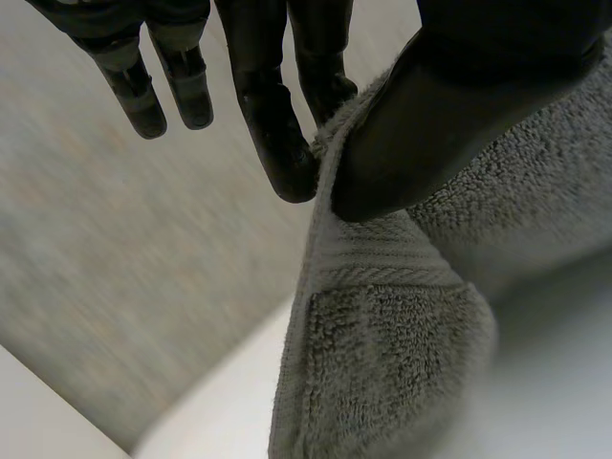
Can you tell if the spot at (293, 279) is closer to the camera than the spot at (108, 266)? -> no
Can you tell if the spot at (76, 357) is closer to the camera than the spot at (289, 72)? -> yes
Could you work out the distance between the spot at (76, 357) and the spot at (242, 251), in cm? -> Just about 31.0 cm.
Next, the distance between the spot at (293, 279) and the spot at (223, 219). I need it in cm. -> I get 17.0 cm.
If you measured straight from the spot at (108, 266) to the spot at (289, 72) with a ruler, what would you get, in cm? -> My estimate is 45.8 cm.
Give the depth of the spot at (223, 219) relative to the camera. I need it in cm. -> Around 65.6 cm.
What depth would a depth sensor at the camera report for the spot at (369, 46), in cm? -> I'd estimate 73.2 cm.
